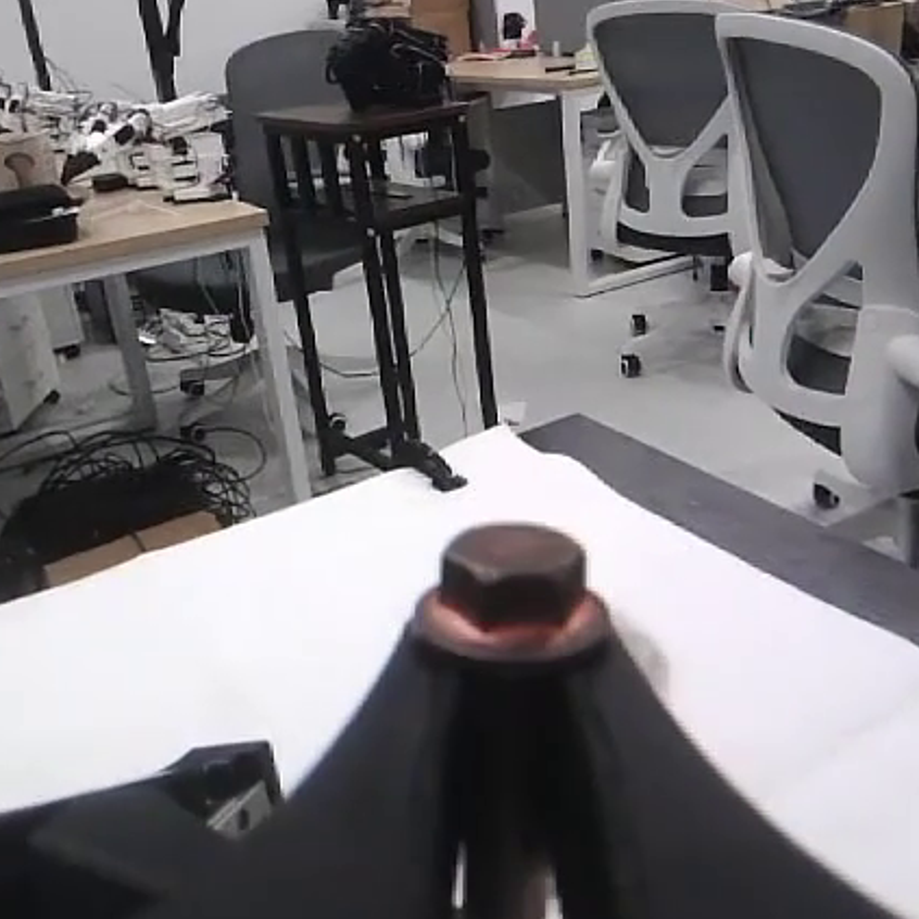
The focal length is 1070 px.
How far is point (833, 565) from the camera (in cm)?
63.7
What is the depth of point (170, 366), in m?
3.24
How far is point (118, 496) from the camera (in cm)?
213.5
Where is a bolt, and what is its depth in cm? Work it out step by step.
Pixel: (507, 572)
Edges: (442, 576), (585, 576)
Apparent span = 585 − 442 = 143 px
Physical span ≈ 1.4 cm
Distance from the camera = focal length × physical span ÷ apparent span = 1070 × 1.4 ÷ 143 = 10.5 cm
